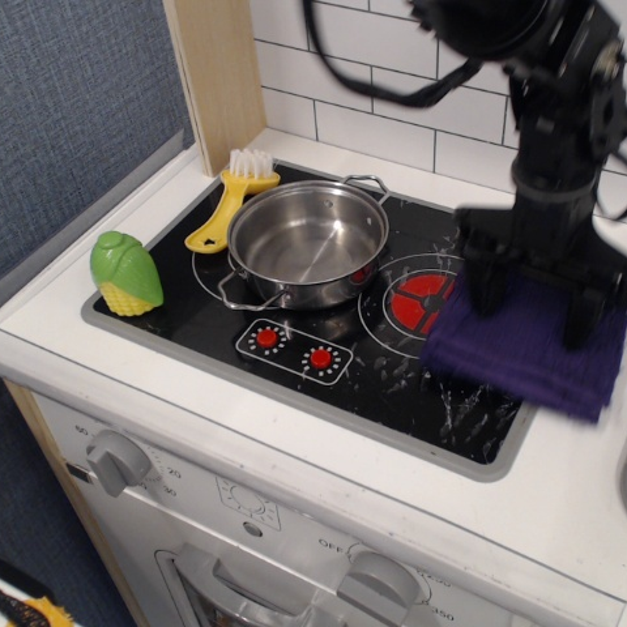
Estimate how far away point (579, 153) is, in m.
0.363
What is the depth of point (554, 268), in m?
0.428
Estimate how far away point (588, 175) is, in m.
0.381
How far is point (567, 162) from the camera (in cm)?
36.1
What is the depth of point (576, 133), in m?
0.350
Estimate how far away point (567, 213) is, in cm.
38.5
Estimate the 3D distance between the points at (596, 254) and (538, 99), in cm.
8.9
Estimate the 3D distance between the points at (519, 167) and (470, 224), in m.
0.055
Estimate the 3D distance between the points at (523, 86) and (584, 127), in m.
0.034
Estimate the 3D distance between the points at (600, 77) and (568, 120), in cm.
3.4
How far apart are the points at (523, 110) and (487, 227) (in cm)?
8.0
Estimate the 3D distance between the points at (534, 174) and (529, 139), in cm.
1.9
